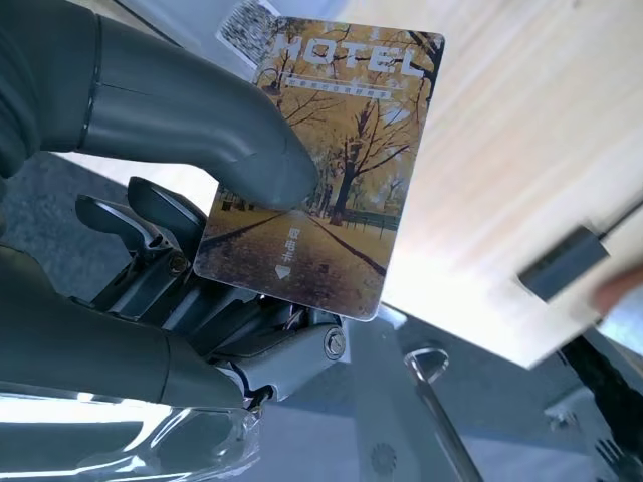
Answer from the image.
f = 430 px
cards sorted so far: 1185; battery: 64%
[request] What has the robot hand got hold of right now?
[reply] It is holding a hotel key card with a picture of autumn trees on it.
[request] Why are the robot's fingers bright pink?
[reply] They aren't pink; they're dark grey.
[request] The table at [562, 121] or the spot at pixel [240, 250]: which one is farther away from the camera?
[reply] It's the table at [562, 121].
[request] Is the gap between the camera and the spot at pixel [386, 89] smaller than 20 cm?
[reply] yes
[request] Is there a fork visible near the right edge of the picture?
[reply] Yes, the prongs of a dark fork-like shape show at the lower right.
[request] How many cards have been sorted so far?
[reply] So far, 1185 cards have been sorted.
